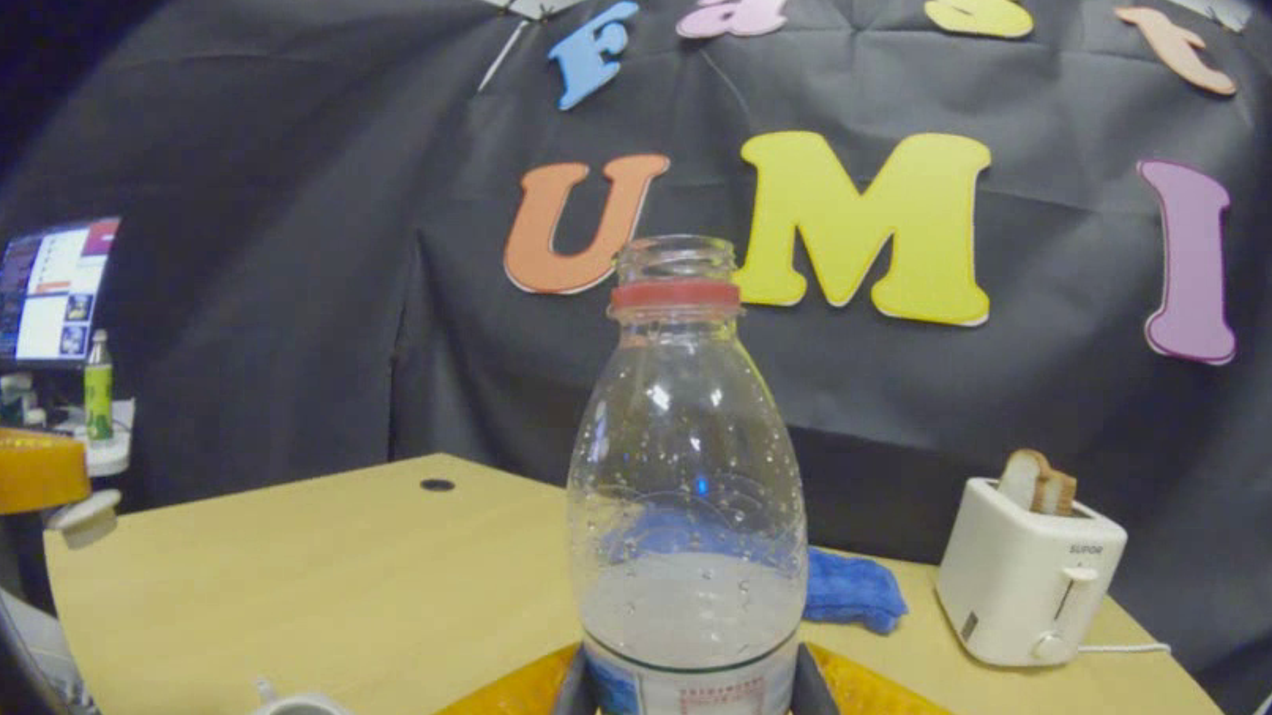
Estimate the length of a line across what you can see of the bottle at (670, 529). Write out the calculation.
Real size ≈ 5.2 cm
Opposite edges: (574, 537), (805, 518)
Apparent size = √((805 − 574)² + (537 − 518)²) = 232 px
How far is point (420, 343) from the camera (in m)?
0.977
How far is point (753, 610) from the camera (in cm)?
10.5
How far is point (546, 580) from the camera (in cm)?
48.8
